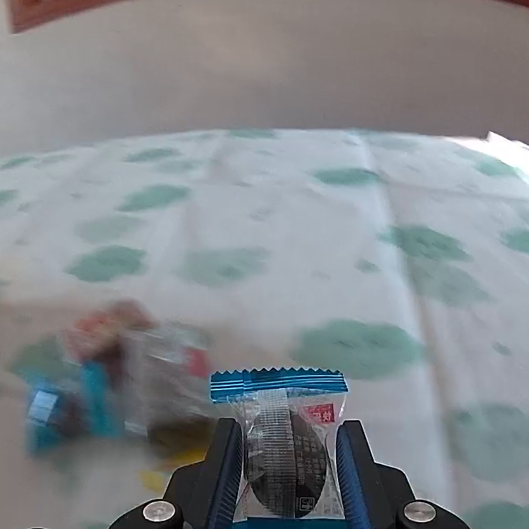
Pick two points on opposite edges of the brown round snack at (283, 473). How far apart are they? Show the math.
Real size ~ 2.3 cm
Edges: (255, 495), (323, 443)
Apparent size = sqrt((323 - 255)**2 + (495 - 443)**2) = 86 px
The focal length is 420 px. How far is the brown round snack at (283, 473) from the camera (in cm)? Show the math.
Depth = focal length * real size / apparent size = 420 * 2.3 / 86 = 11.2 cm
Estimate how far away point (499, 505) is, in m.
0.158
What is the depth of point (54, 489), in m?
0.168
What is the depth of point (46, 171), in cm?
44.5
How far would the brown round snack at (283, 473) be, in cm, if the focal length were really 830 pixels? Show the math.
Depth = focal length * real size / apparent size = 830 * 2.3 / 86 = 22.2 cm
